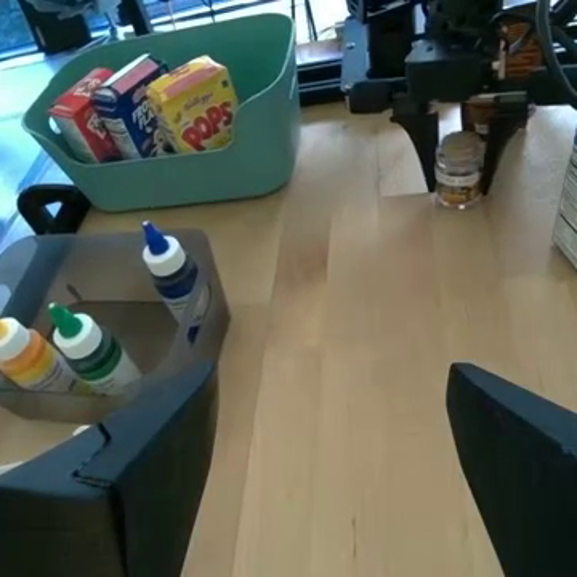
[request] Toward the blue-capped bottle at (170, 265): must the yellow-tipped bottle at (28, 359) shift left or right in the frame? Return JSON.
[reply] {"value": "right"}
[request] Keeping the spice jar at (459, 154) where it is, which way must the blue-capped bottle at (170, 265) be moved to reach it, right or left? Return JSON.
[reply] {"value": "right"}
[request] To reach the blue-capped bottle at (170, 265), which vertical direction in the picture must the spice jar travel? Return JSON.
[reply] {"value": "down"}
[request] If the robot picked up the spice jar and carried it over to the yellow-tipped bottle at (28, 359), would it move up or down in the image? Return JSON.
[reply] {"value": "down"}
